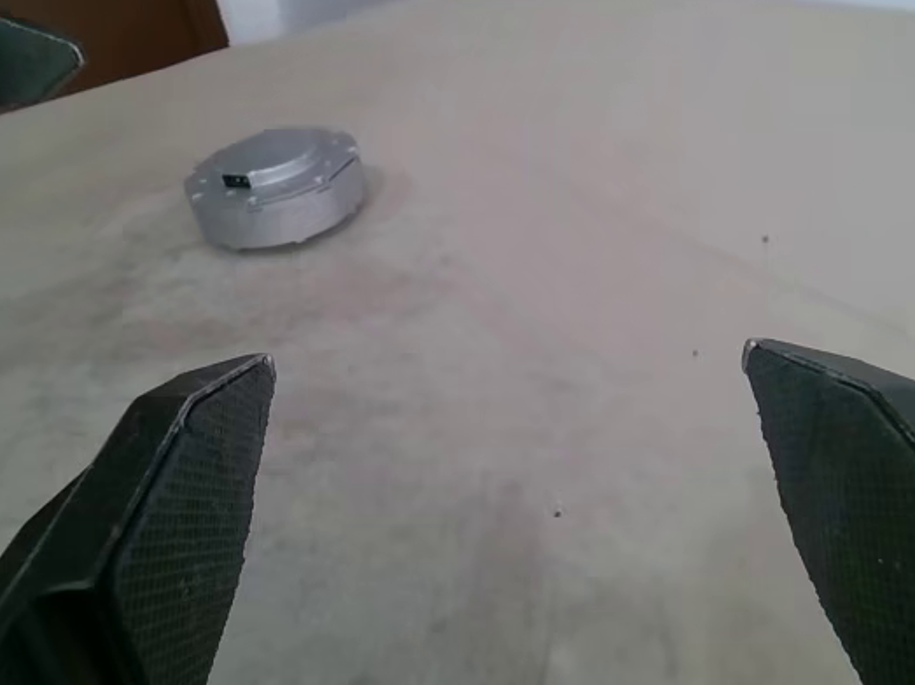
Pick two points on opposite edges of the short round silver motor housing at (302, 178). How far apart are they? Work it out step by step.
Actual size: about 9.1 cm
Endpoints: (196, 221), (360, 155)
Size in pixels = sqrt((360 - 196)^2 + (221 - 155)^2) = 177 px
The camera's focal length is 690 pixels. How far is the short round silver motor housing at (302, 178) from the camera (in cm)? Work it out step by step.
Depth = focal length * actual size / size in pixels = 690 * 9.1 / 177 = 35.5 cm
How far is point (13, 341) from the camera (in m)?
0.325
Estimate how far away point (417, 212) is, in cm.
36.9
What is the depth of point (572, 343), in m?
0.265
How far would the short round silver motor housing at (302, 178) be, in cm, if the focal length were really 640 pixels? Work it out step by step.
Depth = focal length * actual size / size in pixels = 640 * 9.1 / 177 = 32.9 cm
